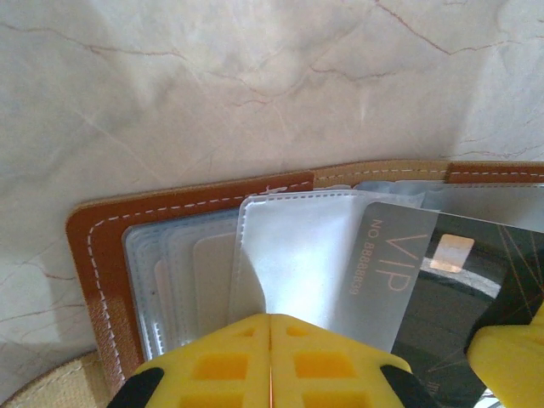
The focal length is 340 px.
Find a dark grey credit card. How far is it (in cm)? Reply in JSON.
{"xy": [399, 275], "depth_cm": 9.4}
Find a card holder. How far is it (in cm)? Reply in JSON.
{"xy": [94, 246], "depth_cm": 6.9}
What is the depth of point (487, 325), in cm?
9.6
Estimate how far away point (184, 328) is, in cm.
8.4
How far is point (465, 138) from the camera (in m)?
0.110
